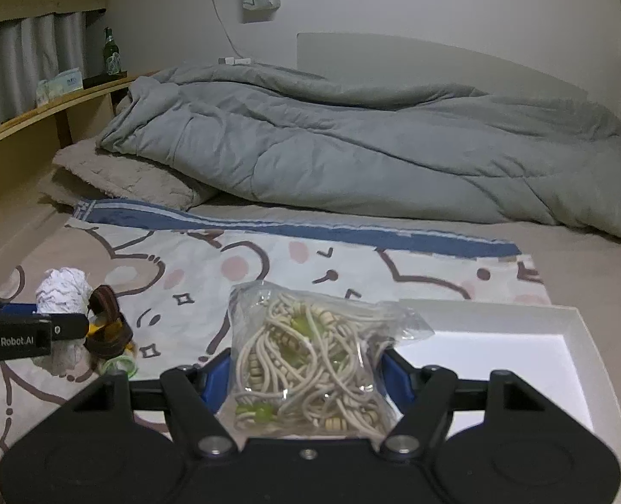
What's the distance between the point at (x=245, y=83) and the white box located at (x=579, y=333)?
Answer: 95.1 centimetres.
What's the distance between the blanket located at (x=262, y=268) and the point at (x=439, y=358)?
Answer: 28.1 centimetres.
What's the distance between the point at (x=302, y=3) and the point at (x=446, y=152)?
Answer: 78.1 centimetres.
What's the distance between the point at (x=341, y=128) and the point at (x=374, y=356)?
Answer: 67.7 centimetres.
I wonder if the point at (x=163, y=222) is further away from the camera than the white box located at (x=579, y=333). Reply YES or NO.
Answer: YES.
